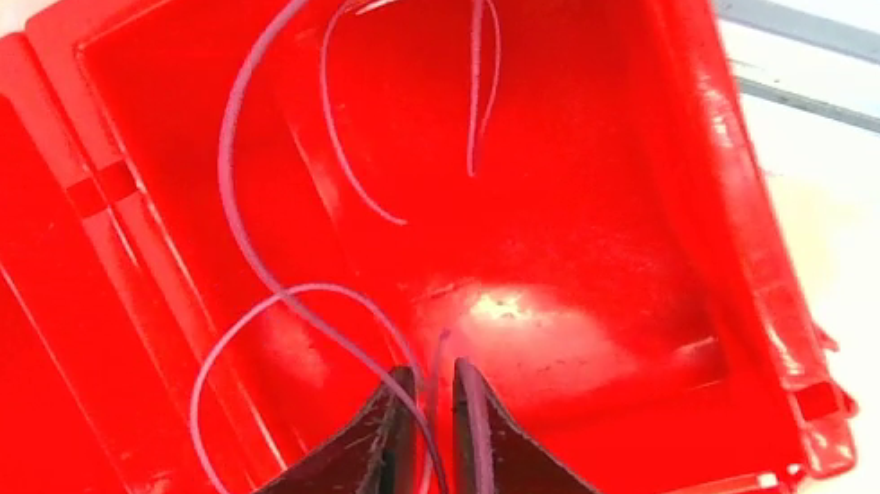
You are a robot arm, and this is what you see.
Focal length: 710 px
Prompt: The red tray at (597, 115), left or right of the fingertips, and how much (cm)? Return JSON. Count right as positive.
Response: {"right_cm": 4.4}

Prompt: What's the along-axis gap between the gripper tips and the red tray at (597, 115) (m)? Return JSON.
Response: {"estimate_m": 0.081}

